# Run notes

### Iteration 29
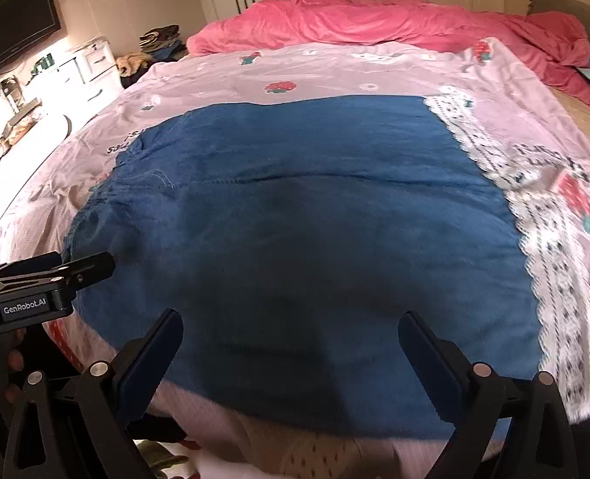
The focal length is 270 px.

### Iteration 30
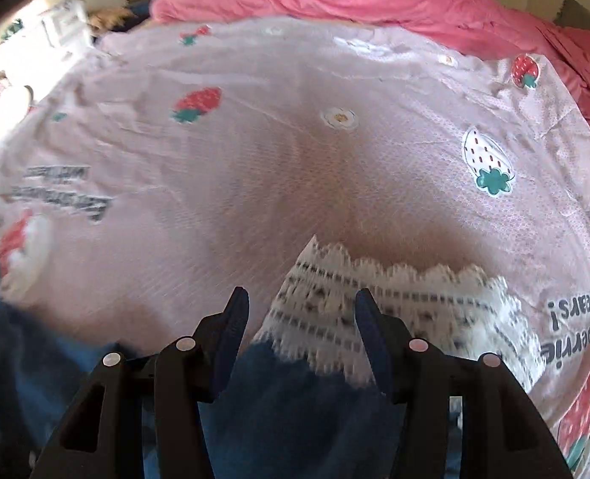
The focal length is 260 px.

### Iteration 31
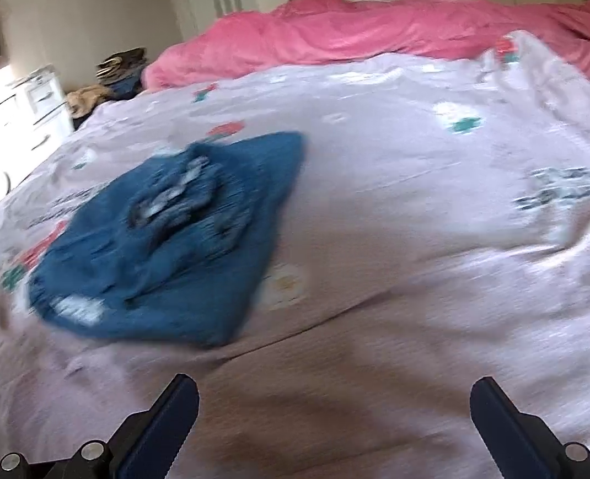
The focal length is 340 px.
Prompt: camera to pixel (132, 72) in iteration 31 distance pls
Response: 1946 mm

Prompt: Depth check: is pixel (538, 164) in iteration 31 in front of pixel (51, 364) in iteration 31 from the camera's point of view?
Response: no

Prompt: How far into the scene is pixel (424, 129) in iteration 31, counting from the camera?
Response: 332 mm

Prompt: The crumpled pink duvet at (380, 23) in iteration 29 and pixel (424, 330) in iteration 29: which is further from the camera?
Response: the crumpled pink duvet at (380, 23) in iteration 29

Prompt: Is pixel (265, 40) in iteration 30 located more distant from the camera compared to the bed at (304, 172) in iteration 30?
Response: yes

